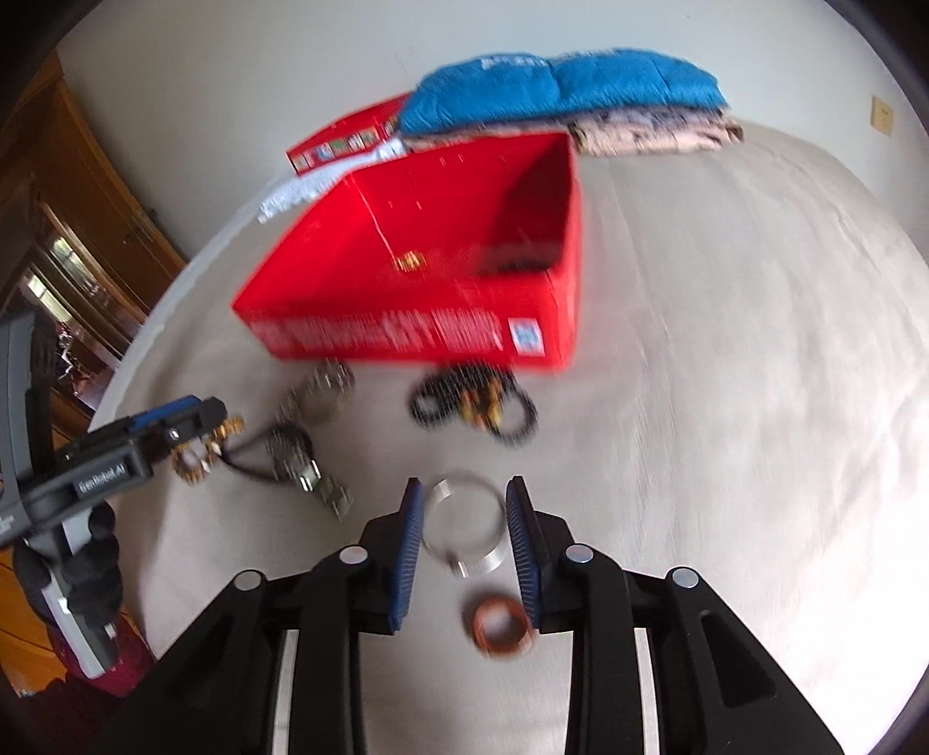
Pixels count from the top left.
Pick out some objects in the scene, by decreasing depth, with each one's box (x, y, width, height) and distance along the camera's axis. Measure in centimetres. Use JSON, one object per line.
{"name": "red cardboard box", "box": [287, 92, 122, 83], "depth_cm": 47.3}
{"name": "folded patterned fabric", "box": [400, 106, 343, 50], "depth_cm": 32.0}
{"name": "red cardboard box", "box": [232, 133, 349, 235], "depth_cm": 28.9}
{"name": "silver bracelet", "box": [277, 359, 78, 66], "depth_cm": 24.5}
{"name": "silver bracelet", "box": [267, 429, 87, 92], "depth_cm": 21.3}
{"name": "black beaded bracelet", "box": [409, 363, 129, 82], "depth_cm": 20.0}
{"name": "silver bangle bracelet", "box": [422, 474, 85, 103], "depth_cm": 15.8}
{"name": "reddish brown ring", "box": [471, 596, 63, 59], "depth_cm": 14.0}

